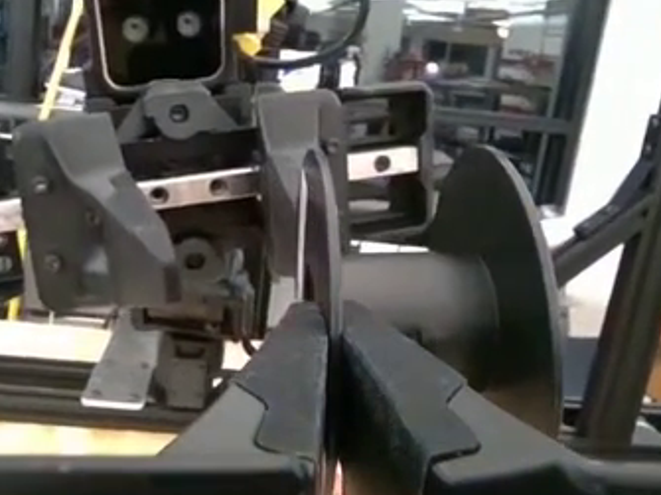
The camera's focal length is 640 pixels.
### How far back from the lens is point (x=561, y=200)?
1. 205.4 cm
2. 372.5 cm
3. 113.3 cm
2

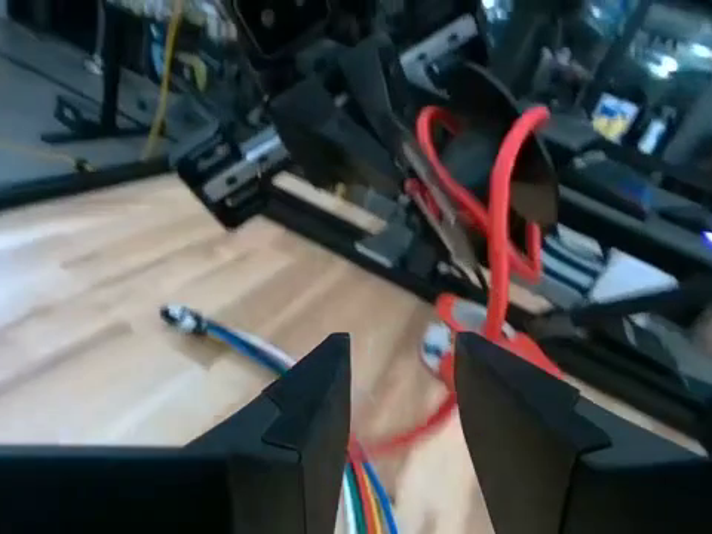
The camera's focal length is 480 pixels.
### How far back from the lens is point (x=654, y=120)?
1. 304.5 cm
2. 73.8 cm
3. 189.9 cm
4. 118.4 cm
1

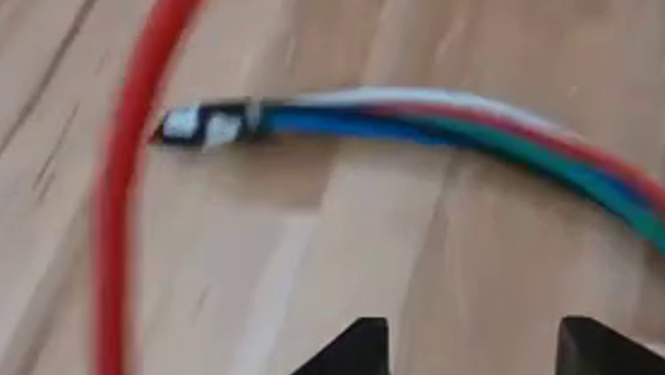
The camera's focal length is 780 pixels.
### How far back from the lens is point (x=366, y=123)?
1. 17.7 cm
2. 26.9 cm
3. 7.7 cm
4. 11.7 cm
2

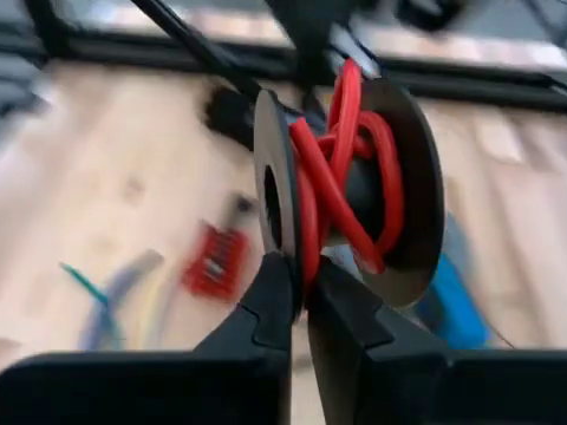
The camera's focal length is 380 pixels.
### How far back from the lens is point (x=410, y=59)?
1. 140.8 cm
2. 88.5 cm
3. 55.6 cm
3

